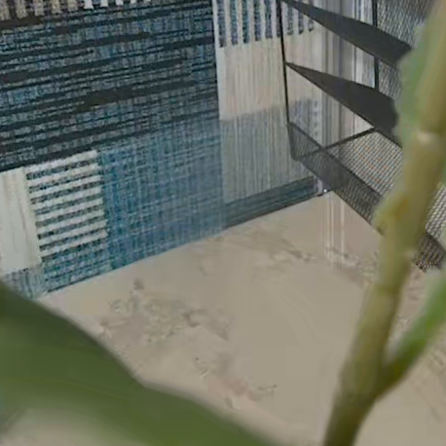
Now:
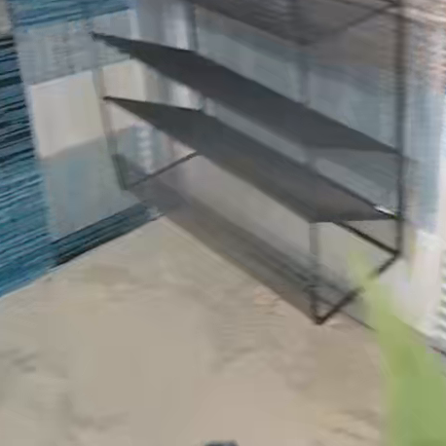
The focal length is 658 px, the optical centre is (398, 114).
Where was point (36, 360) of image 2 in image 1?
[200, 316]
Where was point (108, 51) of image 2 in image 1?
[293, 19]
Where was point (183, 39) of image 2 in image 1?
[365, 13]
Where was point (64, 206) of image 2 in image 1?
[238, 170]
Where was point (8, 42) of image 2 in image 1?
[203, 2]
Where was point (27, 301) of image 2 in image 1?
[197, 257]
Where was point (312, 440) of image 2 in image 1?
out of view
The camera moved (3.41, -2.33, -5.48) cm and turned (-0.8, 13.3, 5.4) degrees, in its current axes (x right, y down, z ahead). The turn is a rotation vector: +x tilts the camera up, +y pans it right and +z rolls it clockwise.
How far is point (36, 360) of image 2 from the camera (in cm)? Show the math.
Match in image 1: (200, 316)
Lens distortion: small, but non-square pixels can throw off triangulation
Estimated depth ≈ 63.6 cm
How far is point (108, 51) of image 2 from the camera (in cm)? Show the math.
Match in image 1: (293, 19)
Lens distortion: small, but non-square pixels can throw off triangulation
Estimated depth ≈ 81.5 cm
